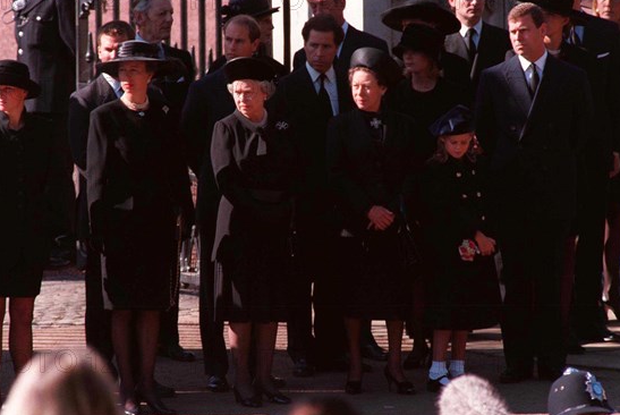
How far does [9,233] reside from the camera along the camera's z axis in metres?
15.1

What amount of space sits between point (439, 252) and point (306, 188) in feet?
3.71

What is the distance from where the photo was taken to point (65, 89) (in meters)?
24.9

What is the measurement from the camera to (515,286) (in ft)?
57.3

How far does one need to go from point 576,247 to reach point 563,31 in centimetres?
170

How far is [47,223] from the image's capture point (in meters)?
15.3

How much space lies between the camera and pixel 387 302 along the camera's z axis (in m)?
16.5

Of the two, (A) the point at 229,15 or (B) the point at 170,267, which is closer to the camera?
(B) the point at 170,267

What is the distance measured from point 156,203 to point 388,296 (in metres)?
1.62

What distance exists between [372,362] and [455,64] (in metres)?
1.92

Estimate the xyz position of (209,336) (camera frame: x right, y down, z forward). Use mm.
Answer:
(-570, 726, 16966)

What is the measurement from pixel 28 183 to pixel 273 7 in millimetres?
6456

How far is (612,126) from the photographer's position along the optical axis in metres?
19.5

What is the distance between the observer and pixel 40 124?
50.6ft

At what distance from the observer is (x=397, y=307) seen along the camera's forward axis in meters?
16.5

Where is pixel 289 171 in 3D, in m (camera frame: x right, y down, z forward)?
(-0.11, -0.19, 16.17)

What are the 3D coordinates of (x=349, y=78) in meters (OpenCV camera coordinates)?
(0.22, -0.73, 16.94)

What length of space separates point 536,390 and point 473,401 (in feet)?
30.4

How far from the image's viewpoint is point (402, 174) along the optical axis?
1686cm
